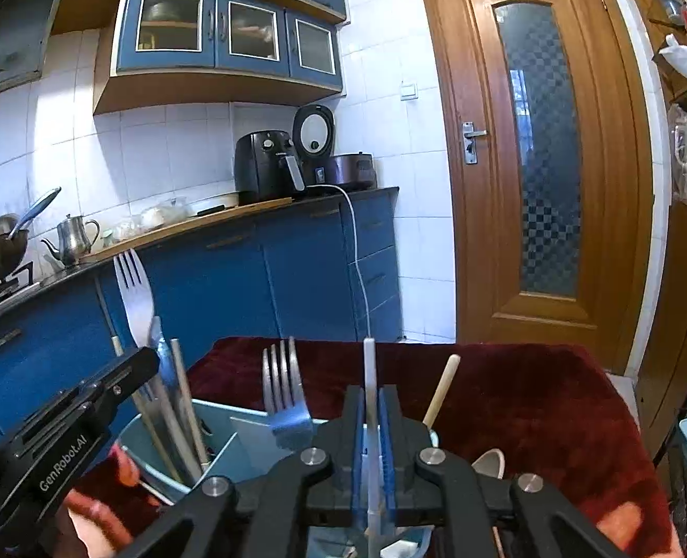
In the depth comparison of pixel (x=577, y=381) and pixel (x=281, y=94), the closer one is pixel (x=577, y=381).
Between pixel (x=266, y=341) and pixel (x=281, y=94), the distance is 124.9 cm.
The estimated distance from pixel (x=582, y=228) to pixel (x=577, y=381) is 100.8 cm.
Measured point to point, pixel (x=433, y=180) and pixel (x=292, y=456) are 138.0 cm apart.
Comparing pixel (x=266, y=341) and pixel (x=433, y=180), the smaller distance from the camera belongs to pixel (x=266, y=341).
Pixel (x=292, y=456) sits 7.4 cm from the camera.
